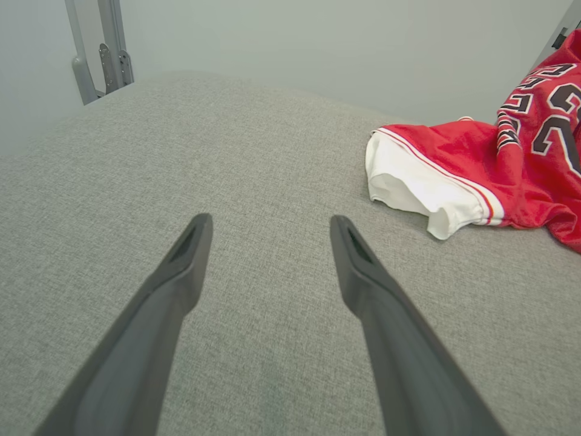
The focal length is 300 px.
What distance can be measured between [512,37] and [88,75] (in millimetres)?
955

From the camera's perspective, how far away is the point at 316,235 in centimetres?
22.3

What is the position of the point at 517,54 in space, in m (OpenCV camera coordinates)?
(0.439, -0.316, 0.585)

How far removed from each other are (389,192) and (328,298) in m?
0.11

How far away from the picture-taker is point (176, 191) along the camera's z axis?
0.754 ft

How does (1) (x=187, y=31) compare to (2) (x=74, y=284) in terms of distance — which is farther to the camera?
(1) (x=187, y=31)

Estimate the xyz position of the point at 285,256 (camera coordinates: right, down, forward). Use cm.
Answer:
(-0.4, 2.6, 20.6)

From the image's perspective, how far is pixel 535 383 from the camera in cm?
18.1

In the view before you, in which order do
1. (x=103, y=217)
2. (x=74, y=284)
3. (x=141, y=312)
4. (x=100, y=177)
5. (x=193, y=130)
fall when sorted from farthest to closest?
(x=193, y=130) > (x=100, y=177) > (x=103, y=217) > (x=74, y=284) > (x=141, y=312)

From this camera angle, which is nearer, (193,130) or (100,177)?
(100,177)

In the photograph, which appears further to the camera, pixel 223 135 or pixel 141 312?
pixel 223 135

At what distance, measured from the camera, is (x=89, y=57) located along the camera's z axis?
2.413 ft

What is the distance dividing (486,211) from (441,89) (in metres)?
0.52

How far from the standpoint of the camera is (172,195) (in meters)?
0.23

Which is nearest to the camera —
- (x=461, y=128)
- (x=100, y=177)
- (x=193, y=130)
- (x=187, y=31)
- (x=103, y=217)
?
(x=103, y=217)

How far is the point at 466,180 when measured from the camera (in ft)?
0.91

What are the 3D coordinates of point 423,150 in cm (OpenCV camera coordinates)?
(13.5, -6.9, 31.3)

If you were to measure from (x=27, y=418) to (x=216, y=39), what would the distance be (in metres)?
0.79

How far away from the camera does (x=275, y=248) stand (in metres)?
0.21

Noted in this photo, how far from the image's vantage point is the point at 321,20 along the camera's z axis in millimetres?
625

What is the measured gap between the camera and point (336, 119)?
0.37 metres

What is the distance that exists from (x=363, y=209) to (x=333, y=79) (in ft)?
1.81

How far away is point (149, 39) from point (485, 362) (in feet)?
3.07
